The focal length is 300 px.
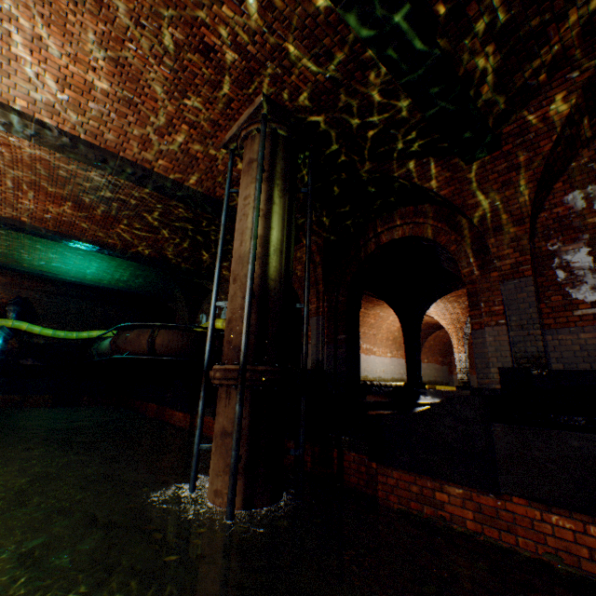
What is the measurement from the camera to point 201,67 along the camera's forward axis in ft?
14.5

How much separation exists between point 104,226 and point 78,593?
9803 mm

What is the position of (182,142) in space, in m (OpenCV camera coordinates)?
(-2.21, -2.95, 5.68)

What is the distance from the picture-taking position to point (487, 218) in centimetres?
562

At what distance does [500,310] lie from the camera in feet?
17.9

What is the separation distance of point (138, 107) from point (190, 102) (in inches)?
35.1

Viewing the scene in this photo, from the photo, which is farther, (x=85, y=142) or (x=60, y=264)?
(x=60, y=264)

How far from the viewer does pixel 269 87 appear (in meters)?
4.64

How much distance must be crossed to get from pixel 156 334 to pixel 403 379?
16443mm

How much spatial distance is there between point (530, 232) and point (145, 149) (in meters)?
7.25

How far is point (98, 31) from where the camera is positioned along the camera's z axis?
399cm

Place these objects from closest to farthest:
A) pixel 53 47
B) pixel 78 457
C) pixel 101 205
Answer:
pixel 53 47
pixel 101 205
pixel 78 457

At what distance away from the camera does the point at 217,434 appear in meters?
4.03

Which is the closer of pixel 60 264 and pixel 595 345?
pixel 595 345

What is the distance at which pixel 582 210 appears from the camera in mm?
4938

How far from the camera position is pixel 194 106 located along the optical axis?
5035mm

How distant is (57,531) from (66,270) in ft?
32.1

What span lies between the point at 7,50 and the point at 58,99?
27.6 inches

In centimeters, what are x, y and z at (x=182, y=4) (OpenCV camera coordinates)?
(-140, -358, 363)

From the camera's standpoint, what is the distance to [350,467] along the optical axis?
4.88m

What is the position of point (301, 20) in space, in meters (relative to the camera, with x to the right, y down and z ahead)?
(0.04, -3.34, 3.59)

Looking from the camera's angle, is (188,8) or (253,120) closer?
(188,8)

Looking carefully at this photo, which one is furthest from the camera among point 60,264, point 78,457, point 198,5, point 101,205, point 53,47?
point 78,457
